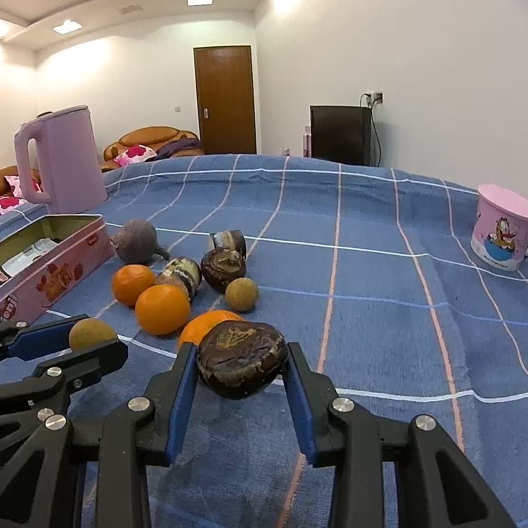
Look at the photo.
<question>Let me know the depth of the dark brown wrinkled fruit.</question>
<answer>0.10 m.</answer>
<question>How broad is the dark brown wrinkled fruit?</question>
<answer>0.03 m.</answer>
<question>How far does the camera sit from the door?</question>
<answer>3.75 m.</answer>
